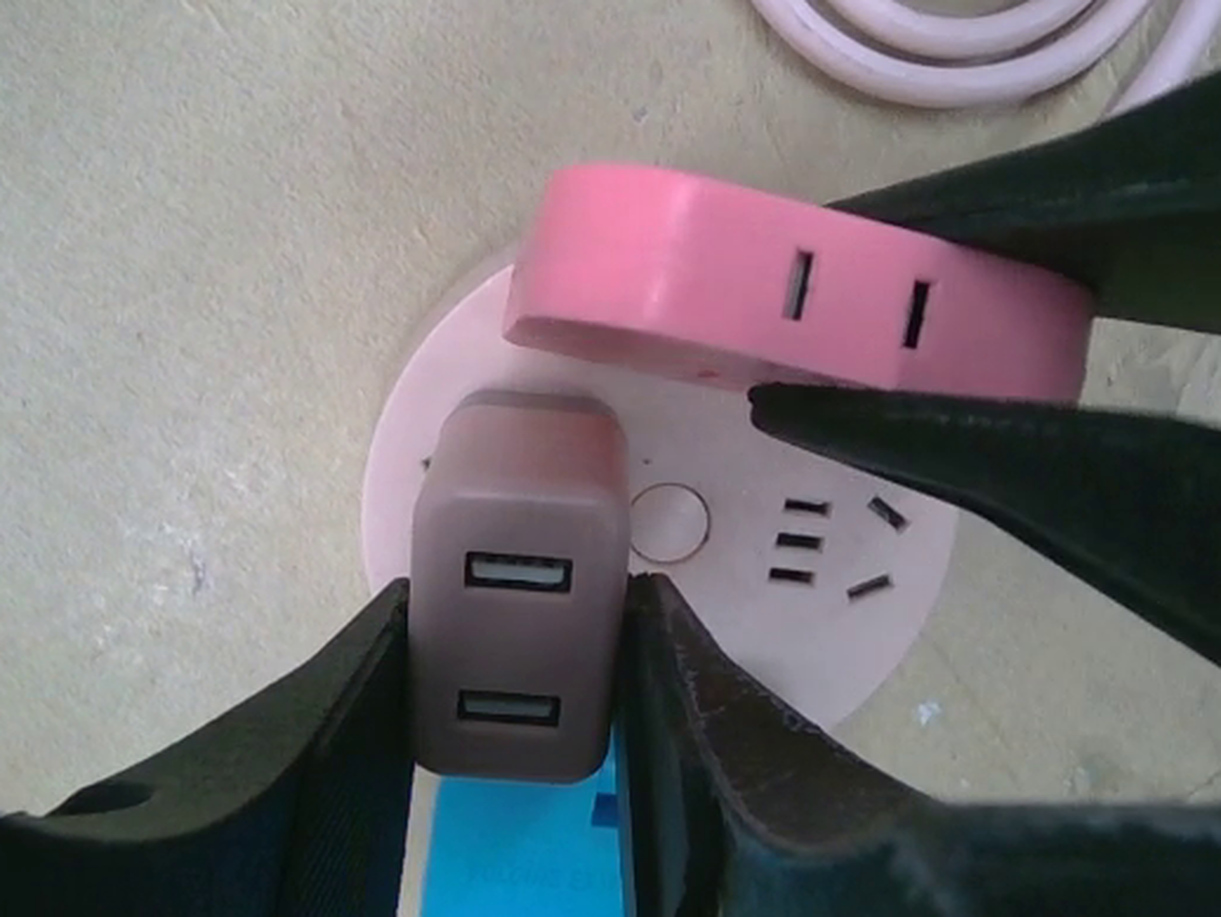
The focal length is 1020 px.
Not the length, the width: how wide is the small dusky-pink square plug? About 25 millimetres
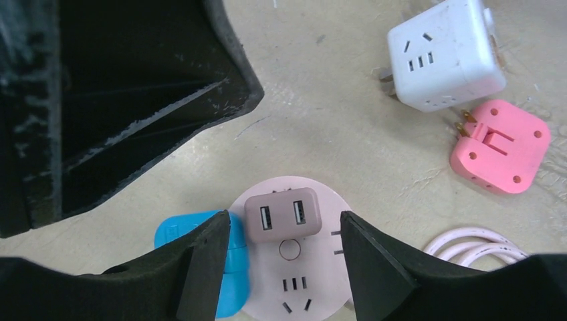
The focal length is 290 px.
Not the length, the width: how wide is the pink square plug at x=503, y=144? About 67 millimetres
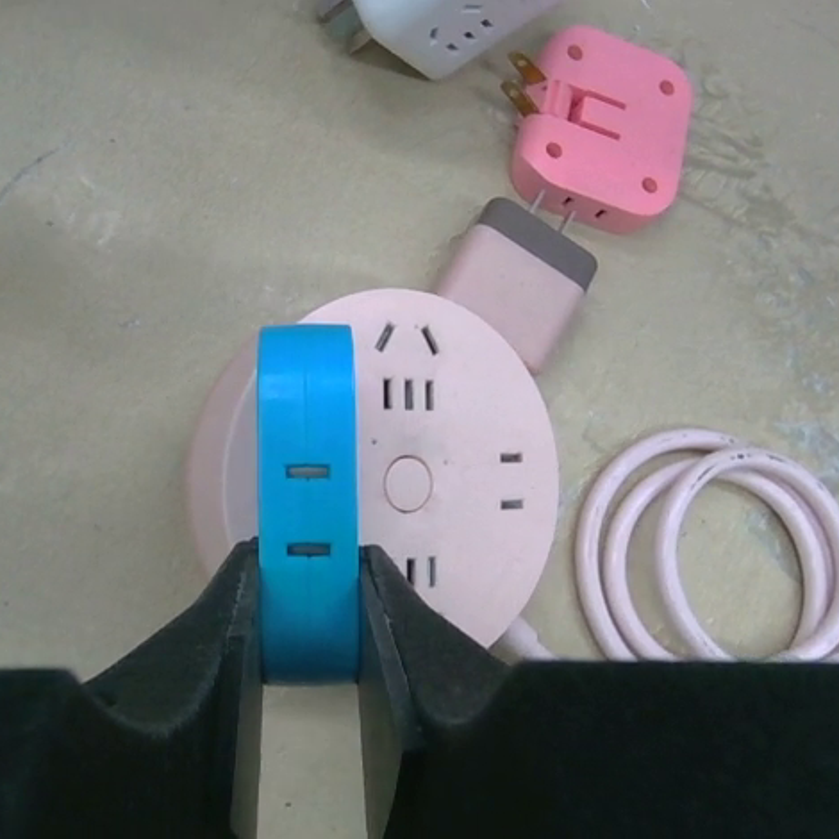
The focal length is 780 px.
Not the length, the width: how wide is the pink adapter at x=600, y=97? About 62 millimetres
